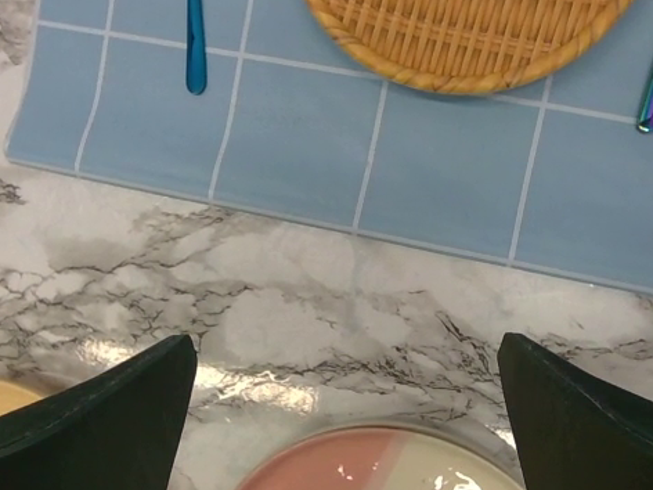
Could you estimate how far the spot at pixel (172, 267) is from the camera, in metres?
approx. 0.322m
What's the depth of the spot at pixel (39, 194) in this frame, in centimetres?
approx. 33.9cm
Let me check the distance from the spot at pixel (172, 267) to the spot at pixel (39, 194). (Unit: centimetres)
approx. 9.5cm
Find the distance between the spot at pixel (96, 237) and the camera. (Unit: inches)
approx. 13.1in
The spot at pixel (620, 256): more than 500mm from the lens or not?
no
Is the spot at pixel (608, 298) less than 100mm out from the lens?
no
